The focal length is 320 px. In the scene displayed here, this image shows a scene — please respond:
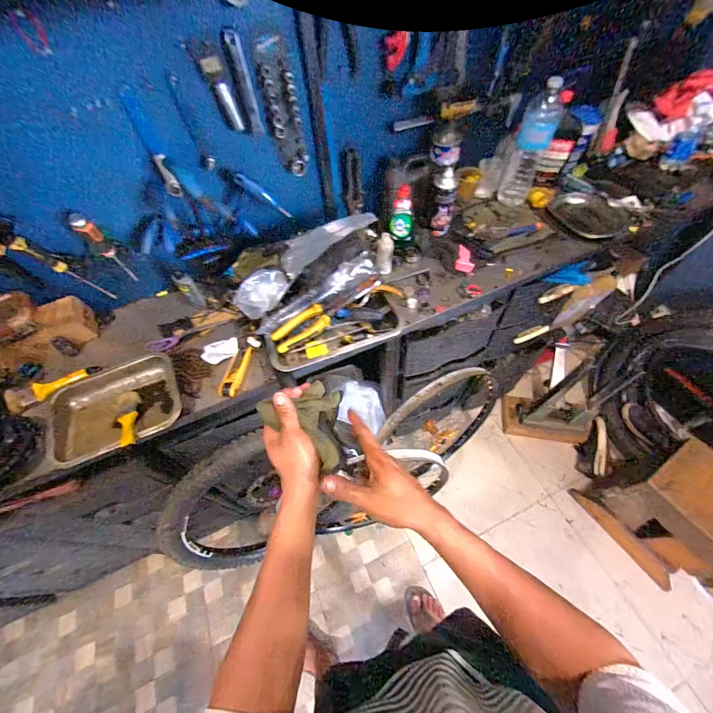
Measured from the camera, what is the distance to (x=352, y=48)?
0.67 metres

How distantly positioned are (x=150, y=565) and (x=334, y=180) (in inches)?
62.72

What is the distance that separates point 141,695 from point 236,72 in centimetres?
188.8

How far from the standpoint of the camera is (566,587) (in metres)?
1.28

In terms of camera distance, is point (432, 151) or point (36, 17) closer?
point (36, 17)

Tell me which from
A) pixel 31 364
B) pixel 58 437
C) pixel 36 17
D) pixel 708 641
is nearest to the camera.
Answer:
pixel 36 17

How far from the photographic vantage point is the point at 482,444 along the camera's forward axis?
4.712 ft

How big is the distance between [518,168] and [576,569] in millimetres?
1484

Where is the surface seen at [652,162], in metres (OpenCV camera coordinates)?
(0.910, -0.596, 0.990)

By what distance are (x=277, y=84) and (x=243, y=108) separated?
84 mm

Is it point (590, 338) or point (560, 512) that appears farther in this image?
point (590, 338)

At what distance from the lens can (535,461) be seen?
1394 millimetres

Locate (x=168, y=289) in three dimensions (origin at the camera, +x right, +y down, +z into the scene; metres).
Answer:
(-0.523, -0.187, 0.893)

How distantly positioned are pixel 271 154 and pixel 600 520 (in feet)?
5.57

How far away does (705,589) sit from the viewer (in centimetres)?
107.3

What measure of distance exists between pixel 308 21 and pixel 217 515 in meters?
1.19

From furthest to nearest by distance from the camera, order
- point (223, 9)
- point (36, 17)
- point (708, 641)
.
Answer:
1. point (708, 641)
2. point (223, 9)
3. point (36, 17)

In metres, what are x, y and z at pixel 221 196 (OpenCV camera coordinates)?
(-0.314, -0.372, 0.751)

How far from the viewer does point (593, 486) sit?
1319 millimetres

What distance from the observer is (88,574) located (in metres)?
1.25

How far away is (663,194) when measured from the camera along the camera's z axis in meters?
1.00

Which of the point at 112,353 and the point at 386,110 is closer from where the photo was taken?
the point at 386,110

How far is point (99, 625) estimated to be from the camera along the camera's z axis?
1.26 m
